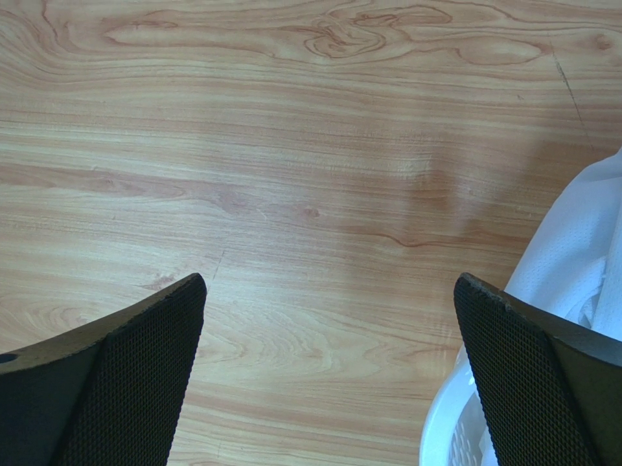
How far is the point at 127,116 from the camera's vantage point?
0.878 ft

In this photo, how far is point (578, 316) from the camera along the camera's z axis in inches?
5.66

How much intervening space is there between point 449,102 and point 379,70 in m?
0.04

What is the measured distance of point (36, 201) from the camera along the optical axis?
11.33 inches

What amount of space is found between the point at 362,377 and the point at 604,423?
0.680 ft

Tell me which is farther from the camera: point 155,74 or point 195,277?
point 155,74

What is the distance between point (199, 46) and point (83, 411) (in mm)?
228

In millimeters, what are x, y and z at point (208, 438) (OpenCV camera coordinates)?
(-70, 141, 289)

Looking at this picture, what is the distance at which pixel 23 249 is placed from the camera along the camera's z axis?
0.29 metres

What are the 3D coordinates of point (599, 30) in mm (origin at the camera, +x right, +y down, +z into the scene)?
(154, -108, 212)

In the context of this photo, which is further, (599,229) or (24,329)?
(24,329)

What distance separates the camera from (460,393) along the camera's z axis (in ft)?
0.54

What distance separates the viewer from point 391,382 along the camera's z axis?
0.26 meters

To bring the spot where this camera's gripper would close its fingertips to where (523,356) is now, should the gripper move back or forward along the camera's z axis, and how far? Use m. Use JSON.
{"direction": "back", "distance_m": 0.056}

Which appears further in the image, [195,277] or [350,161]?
[350,161]

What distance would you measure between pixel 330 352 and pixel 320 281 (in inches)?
1.81

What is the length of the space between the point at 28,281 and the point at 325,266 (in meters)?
0.21

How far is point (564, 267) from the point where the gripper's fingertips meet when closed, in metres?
0.09

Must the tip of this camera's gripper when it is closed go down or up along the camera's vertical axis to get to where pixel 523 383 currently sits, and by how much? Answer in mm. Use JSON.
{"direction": "down", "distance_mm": 18}

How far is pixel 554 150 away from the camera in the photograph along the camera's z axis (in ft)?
0.74

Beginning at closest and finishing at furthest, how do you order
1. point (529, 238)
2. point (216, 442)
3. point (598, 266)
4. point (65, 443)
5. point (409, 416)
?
point (65, 443), point (598, 266), point (529, 238), point (409, 416), point (216, 442)

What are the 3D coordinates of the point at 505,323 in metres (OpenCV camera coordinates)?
(0.050, 0.023, 0.103)

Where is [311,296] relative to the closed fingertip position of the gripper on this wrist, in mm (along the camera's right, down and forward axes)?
(-7, 23, 112)

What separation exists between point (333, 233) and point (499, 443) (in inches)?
6.28

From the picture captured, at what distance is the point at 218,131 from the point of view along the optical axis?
0.26 m

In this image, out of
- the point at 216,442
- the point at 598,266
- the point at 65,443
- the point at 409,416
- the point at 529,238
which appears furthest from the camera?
the point at 216,442

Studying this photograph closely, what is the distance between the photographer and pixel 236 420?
0.929 ft
